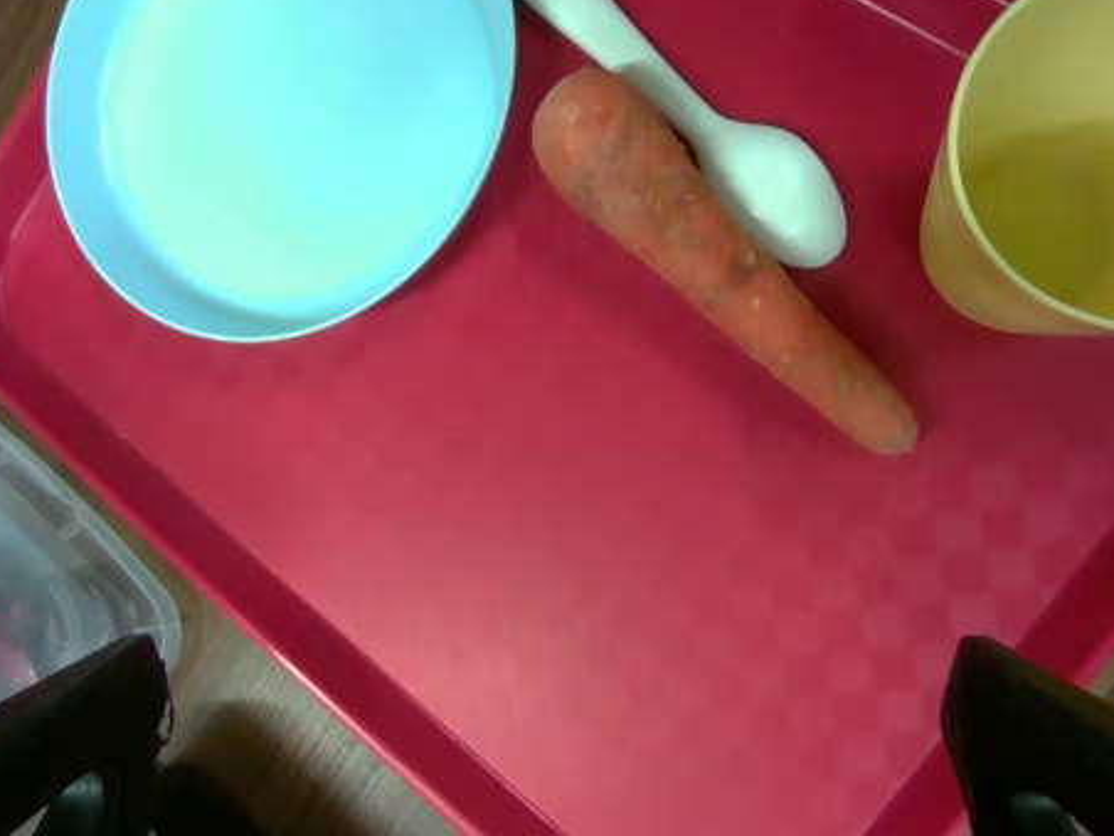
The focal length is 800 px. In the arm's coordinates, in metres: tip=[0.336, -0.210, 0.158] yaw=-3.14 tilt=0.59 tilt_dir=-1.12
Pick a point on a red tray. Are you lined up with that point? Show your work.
Red tray: pixel (624, 600)
Going straight down, the gripper lands at: (703, 537)
Offset right in the image ~ -0.025 m
Offset up in the image ~ -0.021 m
Image right, in the arm's axes = (cos(yaw), sin(yaw)) = (cos(-3.14), sin(-3.14)) = (-1.000, -0.002)
Image up, in the arm's axes = (-sin(yaw), cos(yaw)) = (0.002, -1.000)
Move = offset right * image right + offset up * image up = -0.025 * (-1.000, -0.002) + (-0.021) * (0.002, -1.000) = (0.025, 0.021) m
New position = tip + move = (0.336, -0.210) + (0.025, 0.021) = (0.361, -0.189) m
Distance to move = sqrt(0.025**2 + 0.021**2) = 0.033 m
Lined up (within 0.02 m)? 0.033 >= 0.02, so no
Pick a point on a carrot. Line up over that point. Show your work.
Carrot: pixel (619, 168)
Going straight down, the gripper lands at: (703, 537)
Offset right in the image ~ -0.020 m
Offset up in the image ~ 0.106 m
Image right, in the arm's axes = (cos(yaw), sin(yaw)) = (cos(-3.14), sin(-3.14)) = (-1.000, -0.002)
Image up, in the arm's axes = (-sin(yaw), cos(yaw)) = (0.002, -1.000)
Move = offset right * image right + offset up * image up = -0.020 * (-1.000, -0.002) + 0.106 * (0.002, -1.000) = (0.020, -0.106) m
New position = tip + move = (0.336, -0.210) + (0.020, -0.106) = (0.356, -0.316) m
Distance to move = sqrt(0.020**2 + (-0.106)**2) = 0.108 m
Lined up already (within 0.02 m)? 0.108 >= 0.02, so no
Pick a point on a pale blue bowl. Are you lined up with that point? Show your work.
Pale blue bowl: pixel (279, 85)
Going straight down, the gripper lands at: (703, 537)
Offset right in the image ~ -0.154 m
Offset up in the image ~ 0.159 m
Image right, in the arm's axes = (cos(yaw), sin(yaw)) = (cos(-3.14), sin(-3.14)) = (-1.000, -0.002)
Image up, in the arm's axes = (-sin(yaw), cos(yaw)) = (0.002, -1.000)
Move = offset right * image right + offset up * image up = -0.154 * (-1.000, -0.002) + 0.159 * (0.002, -1.000) = (0.154, -0.159) m
New position = tip + move = (0.336, -0.210) + (0.154, -0.159) = (0.490, -0.369) m
Distance to move = sqrt(0.154**2 + (-0.159)**2) = 0.221 m
Lined up (within 0.02 m)? 0.221 >= 0.02, so no
